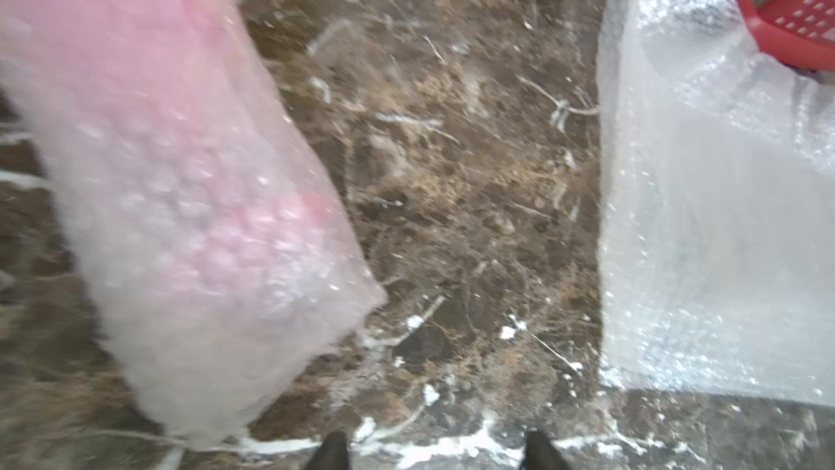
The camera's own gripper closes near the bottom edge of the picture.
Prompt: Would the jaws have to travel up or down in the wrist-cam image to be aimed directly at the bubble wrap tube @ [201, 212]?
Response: up

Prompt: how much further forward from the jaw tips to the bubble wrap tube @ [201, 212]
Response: 44 mm

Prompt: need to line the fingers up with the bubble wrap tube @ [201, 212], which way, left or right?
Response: left

